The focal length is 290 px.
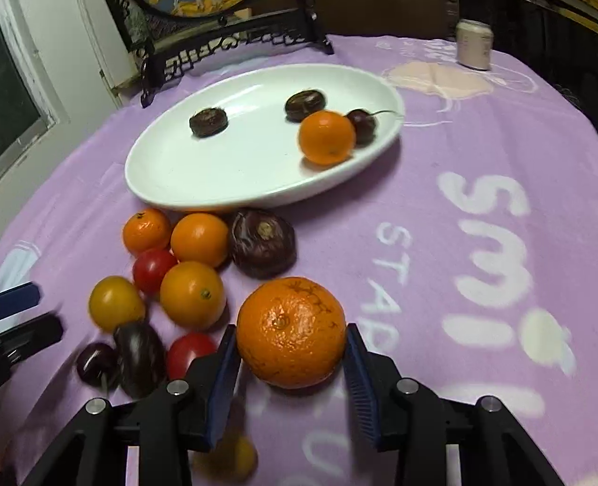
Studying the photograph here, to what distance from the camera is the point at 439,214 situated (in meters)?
0.17

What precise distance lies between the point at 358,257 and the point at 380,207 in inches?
1.75

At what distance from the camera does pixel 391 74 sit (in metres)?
0.35

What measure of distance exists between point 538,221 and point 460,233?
2.77 inches

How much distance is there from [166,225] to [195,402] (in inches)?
5.69

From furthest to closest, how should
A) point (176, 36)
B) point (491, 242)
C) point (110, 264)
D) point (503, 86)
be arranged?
1. point (176, 36)
2. point (503, 86)
3. point (110, 264)
4. point (491, 242)

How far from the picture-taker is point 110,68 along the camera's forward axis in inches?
41.56

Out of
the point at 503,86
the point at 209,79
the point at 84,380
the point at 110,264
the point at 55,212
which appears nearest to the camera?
the point at 84,380

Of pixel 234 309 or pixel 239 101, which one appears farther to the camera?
pixel 239 101

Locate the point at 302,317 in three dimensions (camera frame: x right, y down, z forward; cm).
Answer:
(0.1, 2.7, 10.3)

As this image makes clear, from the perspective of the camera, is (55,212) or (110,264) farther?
(55,212)

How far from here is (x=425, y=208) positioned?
180 millimetres

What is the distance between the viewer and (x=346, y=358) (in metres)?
0.11

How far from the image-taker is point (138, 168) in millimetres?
231

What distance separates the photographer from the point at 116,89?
1135 millimetres

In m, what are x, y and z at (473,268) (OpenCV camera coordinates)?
(0.100, 0.013, 0.144)

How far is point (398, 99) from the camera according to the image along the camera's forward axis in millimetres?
215

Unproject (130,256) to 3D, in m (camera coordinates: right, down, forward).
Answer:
(-0.130, 0.009, 0.196)

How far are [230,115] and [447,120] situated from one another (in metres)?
0.23

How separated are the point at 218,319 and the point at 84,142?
0.53 metres

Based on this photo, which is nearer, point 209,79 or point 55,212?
point 55,212

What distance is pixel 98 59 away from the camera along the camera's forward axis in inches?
37.84

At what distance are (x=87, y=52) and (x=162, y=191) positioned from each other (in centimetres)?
143.4
